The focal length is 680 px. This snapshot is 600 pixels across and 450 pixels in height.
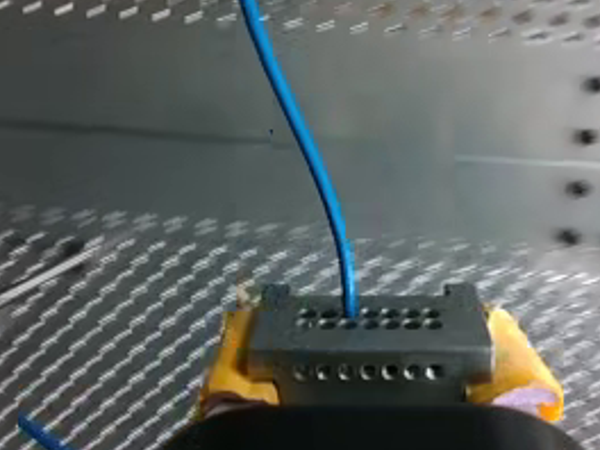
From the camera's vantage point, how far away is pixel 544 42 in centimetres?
38.5

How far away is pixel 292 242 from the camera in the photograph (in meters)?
0.434

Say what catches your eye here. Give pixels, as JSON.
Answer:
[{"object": "blue cable", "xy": [298, 128]}]

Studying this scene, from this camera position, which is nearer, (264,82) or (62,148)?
(264,82)

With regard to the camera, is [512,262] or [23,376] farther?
[23,376]

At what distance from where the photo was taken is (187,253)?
0.446 metres

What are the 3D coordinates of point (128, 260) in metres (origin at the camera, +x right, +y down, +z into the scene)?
(-0.110, 0.023, 0.453)

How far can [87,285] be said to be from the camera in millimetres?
461

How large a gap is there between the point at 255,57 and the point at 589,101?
198 mm

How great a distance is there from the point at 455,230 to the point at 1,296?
0.257m

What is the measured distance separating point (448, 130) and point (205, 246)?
16.9cm

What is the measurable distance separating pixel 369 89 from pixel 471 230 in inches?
4.17

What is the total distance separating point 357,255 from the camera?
1.406 feet

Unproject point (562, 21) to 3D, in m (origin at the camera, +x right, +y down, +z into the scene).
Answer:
(0.149, -0.116, 0.382)

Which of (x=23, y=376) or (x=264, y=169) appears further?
(x=23, y=376)

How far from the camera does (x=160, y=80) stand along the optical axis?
42.7 centimetres

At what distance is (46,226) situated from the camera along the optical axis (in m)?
0.458

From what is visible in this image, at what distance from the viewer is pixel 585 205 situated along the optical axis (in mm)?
400
